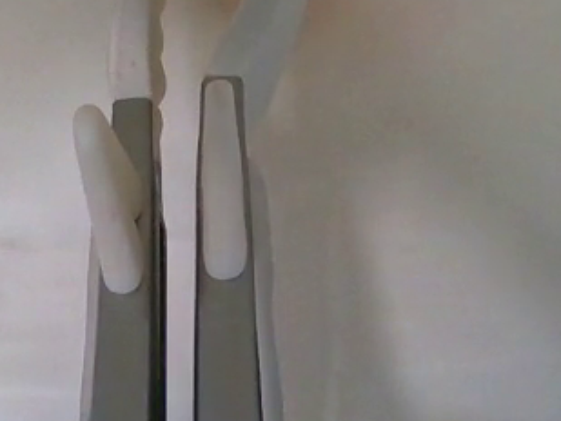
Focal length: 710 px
Input: The surface at [374, 254] is less than 10 cm from camera, true?
Output: No.
Input: What's the z-distance of the surface at [425, 242] from the camera in centimeters?
Output: About 21.2 cm.
Input: Along the viewing direction, how far away is the surface at [529, 17] in centimeters?
Output: About 23.7 cm.
Input: Can you tell how far the surface at [53, 420] is from the camera in centimeters?
Output: About 19.5 cm.
Input: Say how much deeper the surface at [22, 298] sits than the surface at [158, 363]. I need it in centimeters.
Output: About 11.4 cm.
Input: What's the camera's distance to the surface at [126, 276] in centimeters?
Output: About 9.0 cm.
